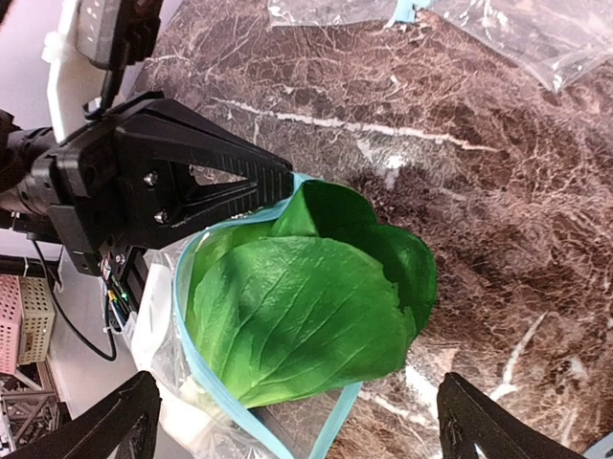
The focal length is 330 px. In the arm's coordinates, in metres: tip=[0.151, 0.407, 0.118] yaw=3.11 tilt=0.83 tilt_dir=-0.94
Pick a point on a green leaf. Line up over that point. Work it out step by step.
Green leaf: at (299, 319)
Where the gripper would land: (336, 377)
Gap right in the picture ≈ -0.009 m
Gap up in the picture ≈ 0.024 m
Picture right, in the arm's axes = (cos(yaw), sin(yaw)) = (cos(3.11), sin(3.11)) = (-1.000, 0.032)
Picture up, in the arm's axes = (-sin(yaw), cos(yaw)) = (-0.032, -1.000)
Move = gap right × picture right + gap up × picture up = -0.009 × (-1.000, 0.032) + 0.024 × (-0.032, -1.000) = (0.008, -0.024) m
Target = tip + move = (0.151, 0.407) + (0.008, -0.024) = (0.159, 0.383) m
Distance to move = √(0.008² + (-0.024)²) = 0.025 m
Already lined up (within 0.02 m)? 0.025 ≥ 0.02, so no
